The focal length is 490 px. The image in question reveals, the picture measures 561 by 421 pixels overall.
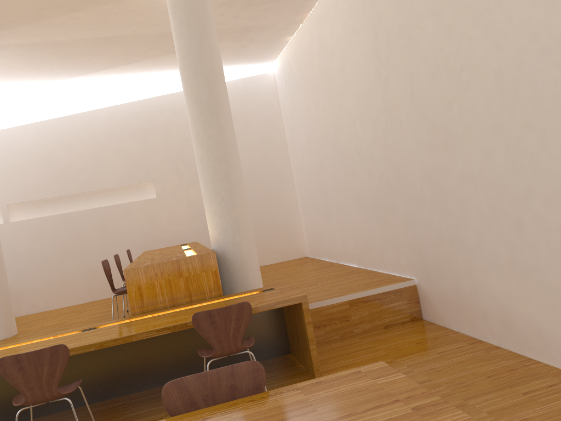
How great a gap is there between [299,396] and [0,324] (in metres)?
4.90

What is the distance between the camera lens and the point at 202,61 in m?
4.58

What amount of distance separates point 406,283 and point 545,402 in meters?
1.98

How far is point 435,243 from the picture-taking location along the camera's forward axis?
13.3ft

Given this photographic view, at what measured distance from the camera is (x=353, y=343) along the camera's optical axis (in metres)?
4.15

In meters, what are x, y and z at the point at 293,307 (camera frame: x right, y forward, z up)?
(0.10, 3.76, -0.75)

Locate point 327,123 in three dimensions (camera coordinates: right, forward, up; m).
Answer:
(0.59, 6.03, 1.08)

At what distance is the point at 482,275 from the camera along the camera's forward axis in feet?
11.5

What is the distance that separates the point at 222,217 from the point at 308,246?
11.6 feet

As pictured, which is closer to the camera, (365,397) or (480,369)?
(365,397)

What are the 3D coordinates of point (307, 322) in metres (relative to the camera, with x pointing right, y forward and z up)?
(0.19, 3.48, -0.80)

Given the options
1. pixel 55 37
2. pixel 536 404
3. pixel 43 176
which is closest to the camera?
pixel 536 404

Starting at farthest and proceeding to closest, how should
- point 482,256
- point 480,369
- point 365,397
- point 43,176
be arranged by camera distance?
point 43,176 > point 482,256 > point 480,369 > point 365,397

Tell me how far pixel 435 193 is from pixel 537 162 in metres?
1.14

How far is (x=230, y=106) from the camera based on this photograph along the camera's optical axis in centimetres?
789

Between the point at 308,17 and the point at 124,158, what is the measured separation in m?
3.52

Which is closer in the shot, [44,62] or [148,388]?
[148,388]

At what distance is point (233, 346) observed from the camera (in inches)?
124

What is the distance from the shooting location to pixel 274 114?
26.4ft

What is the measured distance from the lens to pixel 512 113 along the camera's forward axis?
2.93 meters

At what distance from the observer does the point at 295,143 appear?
7589mm

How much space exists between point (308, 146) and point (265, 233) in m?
1.76

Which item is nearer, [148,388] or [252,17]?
[148,388]
